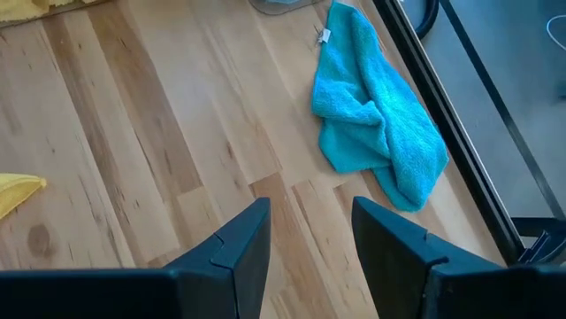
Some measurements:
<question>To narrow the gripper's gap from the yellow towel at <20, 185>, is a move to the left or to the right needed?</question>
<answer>Left.</answer>
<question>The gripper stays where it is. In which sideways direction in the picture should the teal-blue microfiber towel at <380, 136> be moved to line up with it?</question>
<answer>Left.</answer>
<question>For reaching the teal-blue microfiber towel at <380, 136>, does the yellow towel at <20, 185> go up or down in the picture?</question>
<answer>Up.</answer>
